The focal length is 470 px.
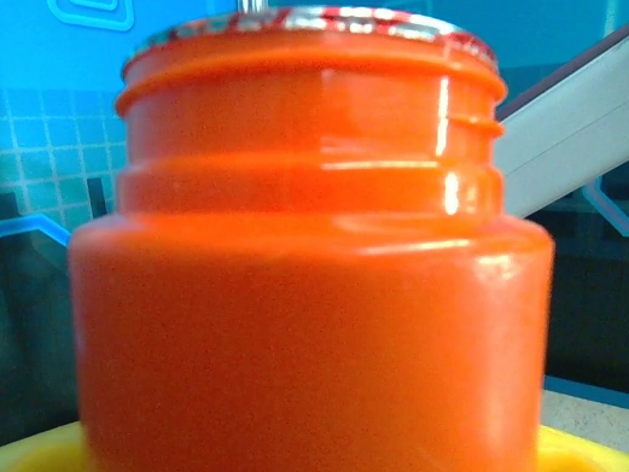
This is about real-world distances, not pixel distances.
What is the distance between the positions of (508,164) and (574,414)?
42.4 cm

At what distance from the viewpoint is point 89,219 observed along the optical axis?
592 millimetres

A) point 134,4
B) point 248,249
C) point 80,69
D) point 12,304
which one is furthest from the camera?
point 134,4

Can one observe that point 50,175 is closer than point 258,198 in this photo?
No

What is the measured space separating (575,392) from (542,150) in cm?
47.3

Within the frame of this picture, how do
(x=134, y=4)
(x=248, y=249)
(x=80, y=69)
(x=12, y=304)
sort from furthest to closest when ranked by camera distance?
(x=134, y=4), (x=80, y=69), (x=12, y=304), (x=248, y=249)

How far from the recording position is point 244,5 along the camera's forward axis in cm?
76.7

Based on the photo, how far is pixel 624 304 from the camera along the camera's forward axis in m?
0.587

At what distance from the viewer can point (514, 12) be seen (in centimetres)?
58.3

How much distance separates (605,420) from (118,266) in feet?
2.114

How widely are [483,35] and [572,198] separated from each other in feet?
0.770

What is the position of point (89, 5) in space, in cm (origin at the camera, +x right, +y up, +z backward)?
(-27.3, 28.0, -56.7)

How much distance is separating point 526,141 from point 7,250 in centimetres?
52.6

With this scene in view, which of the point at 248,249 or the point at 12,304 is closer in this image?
the point at 248,249

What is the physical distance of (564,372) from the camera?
643 mm

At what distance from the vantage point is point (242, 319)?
0.141ft

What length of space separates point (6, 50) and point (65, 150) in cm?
11.8

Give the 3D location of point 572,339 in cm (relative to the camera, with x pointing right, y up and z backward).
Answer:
(34.5, -13.9, -62.9)

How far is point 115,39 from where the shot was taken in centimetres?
59.8

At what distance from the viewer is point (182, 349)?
1.74 inches

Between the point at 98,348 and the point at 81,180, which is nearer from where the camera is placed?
the point at 98,348

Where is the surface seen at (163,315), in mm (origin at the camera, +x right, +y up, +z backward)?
(-14, -8, -44)

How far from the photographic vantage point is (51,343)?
0.558 m
